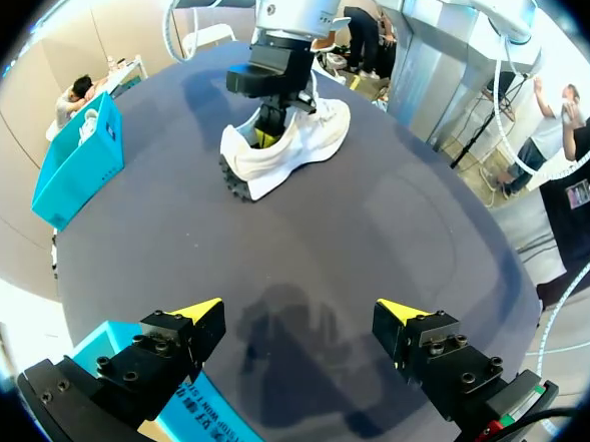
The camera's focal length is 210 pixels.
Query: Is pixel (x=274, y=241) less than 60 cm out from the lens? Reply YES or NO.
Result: YES
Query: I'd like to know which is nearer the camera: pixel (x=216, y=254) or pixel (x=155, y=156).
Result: pixel (x=216, y=254)
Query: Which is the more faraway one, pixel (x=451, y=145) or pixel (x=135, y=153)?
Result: pixel (x=451, y=145)
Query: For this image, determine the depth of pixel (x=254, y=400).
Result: about 21.4 cm
